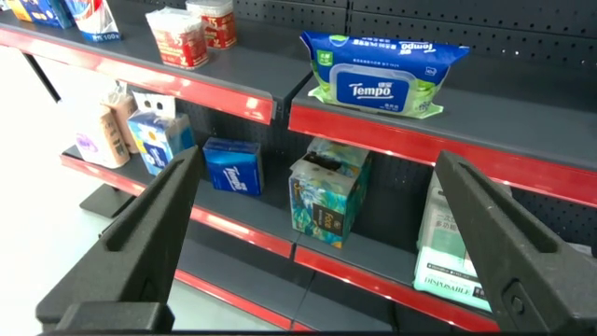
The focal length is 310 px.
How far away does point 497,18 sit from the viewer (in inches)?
19.98

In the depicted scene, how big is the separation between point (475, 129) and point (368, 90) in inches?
5.80

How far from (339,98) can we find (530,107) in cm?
27.7

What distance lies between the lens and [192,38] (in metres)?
0.476

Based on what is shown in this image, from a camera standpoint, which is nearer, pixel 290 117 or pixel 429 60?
pixel 429 60

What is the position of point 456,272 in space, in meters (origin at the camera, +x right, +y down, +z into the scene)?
(0.314, 0.196, 0.604)

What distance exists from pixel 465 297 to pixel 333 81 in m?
0.491

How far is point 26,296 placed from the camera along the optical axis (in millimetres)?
987

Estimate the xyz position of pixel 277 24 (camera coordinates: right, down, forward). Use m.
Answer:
(-0.044, -0.321, 0.661)

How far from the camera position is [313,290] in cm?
92.7

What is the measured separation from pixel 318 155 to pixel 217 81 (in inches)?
10.22

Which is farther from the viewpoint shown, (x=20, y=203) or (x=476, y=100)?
(x=20, y=203)

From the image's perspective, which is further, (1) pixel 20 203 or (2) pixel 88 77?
(1) pixel 20 203

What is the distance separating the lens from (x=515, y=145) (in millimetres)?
368

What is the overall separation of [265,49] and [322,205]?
0.319 meters

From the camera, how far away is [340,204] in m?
0.586

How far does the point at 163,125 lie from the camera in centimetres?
69.1

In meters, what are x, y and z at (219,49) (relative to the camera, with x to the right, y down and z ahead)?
(-0.142, -0.224, 0.556)

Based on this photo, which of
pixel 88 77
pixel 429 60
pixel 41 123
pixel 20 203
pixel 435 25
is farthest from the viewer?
pixel 41 123

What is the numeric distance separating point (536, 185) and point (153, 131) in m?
0.705

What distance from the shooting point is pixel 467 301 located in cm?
58.7

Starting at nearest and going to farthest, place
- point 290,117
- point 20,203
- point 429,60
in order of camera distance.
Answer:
point 429,60, point 290,117, point 20,203

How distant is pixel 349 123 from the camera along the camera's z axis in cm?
42.1
